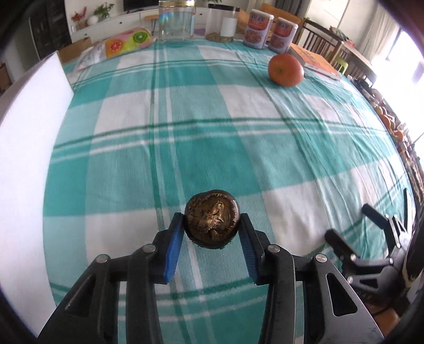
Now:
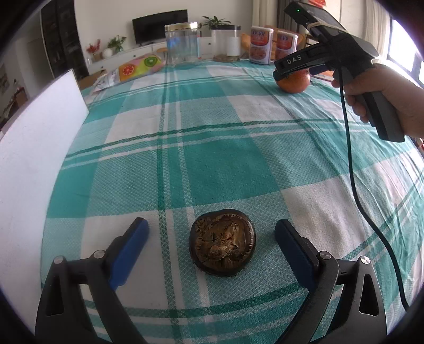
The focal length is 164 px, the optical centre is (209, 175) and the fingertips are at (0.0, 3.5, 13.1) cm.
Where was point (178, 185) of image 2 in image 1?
[172, 184]
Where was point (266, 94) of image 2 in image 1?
[257, 86]
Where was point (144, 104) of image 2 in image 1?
[132, 88]
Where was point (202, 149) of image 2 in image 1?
[192, 147]
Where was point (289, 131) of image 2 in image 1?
[275, 131]
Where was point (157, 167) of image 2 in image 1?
[151, 164]
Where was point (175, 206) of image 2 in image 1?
[171, 204]
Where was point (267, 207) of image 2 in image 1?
[249, 206]
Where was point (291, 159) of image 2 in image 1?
[274, 162]
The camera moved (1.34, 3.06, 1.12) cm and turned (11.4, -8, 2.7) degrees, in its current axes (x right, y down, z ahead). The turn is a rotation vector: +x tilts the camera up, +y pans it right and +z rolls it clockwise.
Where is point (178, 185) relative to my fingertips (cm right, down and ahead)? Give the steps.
Same point in image 1: (172, 184)
Lens distortion: small
Corrected for the turn = (172, 184) rotated by (-11.4, 8, -2.7) degrees = (196, 218)
Shift in y = 218 - 185 = 33 px
Pixels from centre = 218 - 175 = 43 px
Depth = (focal length * move down - pixels from centre * move ahead) / shift = (164 * 3.06 - 43 * 1.12) / 33 = (501.84 - 48.16) / 33 = 453.68 / 33 = 13.7 cm
Right of the camera = (x - centre x) * depth / focal length = (178 - 209) * 13.7 / 164 = -2.6 cm
Down from the camera = (y - centre y) * depth / focal length = (185 - 175) * 13.7 / 164 = 0.8 cm
Offset = (right, down, depth) - fingertips = (-2.6, 0.8, 13.7) - (0.0, 3.5, 13.1) = (-2.6, -2.7, 0.6) cm
Between the fingers? no
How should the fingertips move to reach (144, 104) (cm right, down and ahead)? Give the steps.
Same point in image 1: (132, 88)
Lens distortion: too large to triangulate
Depth ~ 23.0 cm
Right of the camera ~ -10.5 cm
Down from the camera ~ -11.3 cm
Offset = (right, down, depth) - fingertips = (-10.5, -11.3, 23.0) - (0.0, 3.5, 13.1) = (-10.5, -14.8, 9.9) cm
Between the fingers? no
